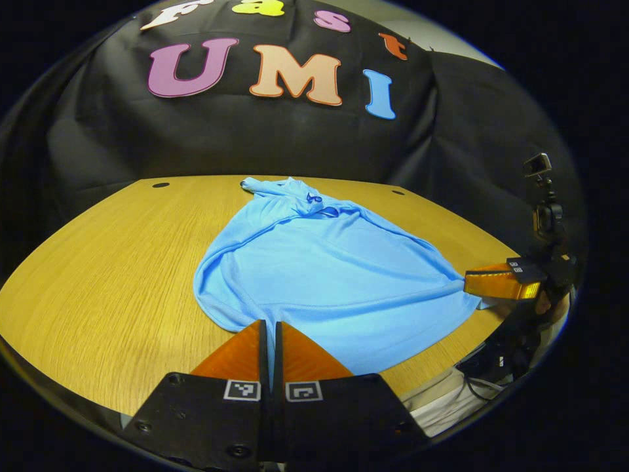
(1) Along the viewing direction, how far away is the point at [259, 93]?
[A] 24.8 cm
[B] 52.0 cm
Solution: [B] 52.0 cm
(2) Check whether the distance from the camera to the point at [150, 321] is below 6.3 cm.
[A] Yes
[B] No
Solution: [B] No
(3) Who is nearer to the camera, the point at [272, 174] or the point at [260, 295]?
[A] the point at [260, 295]
[B] the point at [272, 174]
Solution: [A] the point at [260, 295]
(4) Say the depth of the point at [137, 243].
[A] 21.1 cm
[B] 36.4 cm
Solution: [A] 21.1 cm
(5) Depth estimate for the point at [186, 305], please.
[A] 7.8 cm
[B] 14.8 cm
[C] 28.2 cm
[D] 53.7 cm
Solution: [B] 14.8 cm
(6) Can you tell how far the point at [265, 335] is from the camera?
[A] 8.0 cm
[B] 5.6 cm
[C] 11.6 cm
[D] 3.9 cm
Solution: [C] 11.6 cm
(7) what's the real distance the point at [265, 335] to the point at [137, 243]
[A] 47.9 cm
[B] 23.9 cm
[C] 11.9 cm
[D] 96.1 cm
Solution: [B] 23.9 cm
